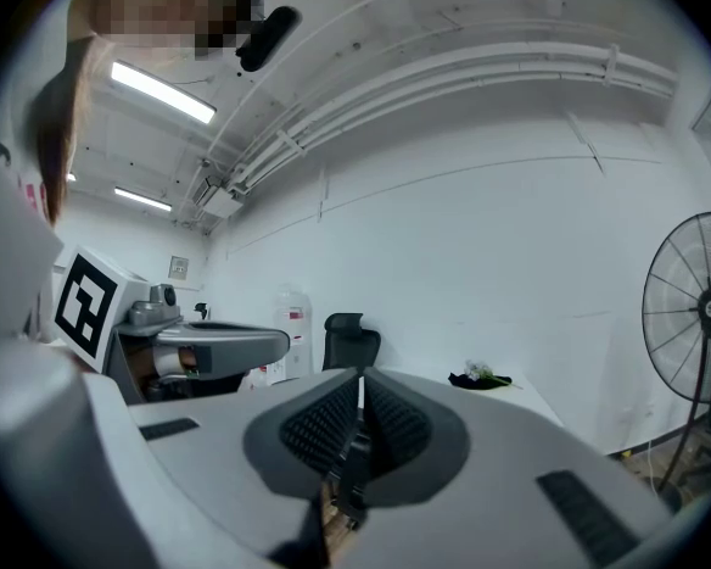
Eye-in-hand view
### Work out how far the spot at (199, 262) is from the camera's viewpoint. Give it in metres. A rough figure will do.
3.88 m

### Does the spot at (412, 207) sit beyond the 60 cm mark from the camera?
yes

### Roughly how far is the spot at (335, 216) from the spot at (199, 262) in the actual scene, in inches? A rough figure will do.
174 in

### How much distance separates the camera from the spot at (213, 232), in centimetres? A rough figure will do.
392 cm

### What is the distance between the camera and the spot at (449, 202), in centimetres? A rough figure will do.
110 cm

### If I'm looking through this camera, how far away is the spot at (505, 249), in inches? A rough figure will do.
35 in

